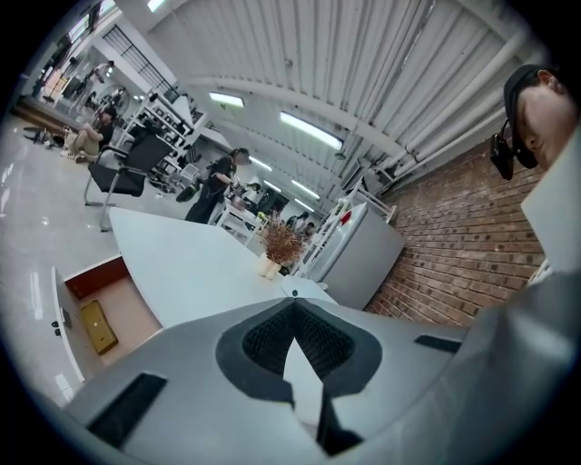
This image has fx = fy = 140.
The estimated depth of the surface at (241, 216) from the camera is 188 centimetres.
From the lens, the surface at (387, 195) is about 227 centimetres away.
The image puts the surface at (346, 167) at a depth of 304 centimetres.
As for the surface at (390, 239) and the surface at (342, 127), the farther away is the surface at (342, 127).
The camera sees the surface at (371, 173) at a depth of 214 centimetres.
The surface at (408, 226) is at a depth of 124 centimetres.
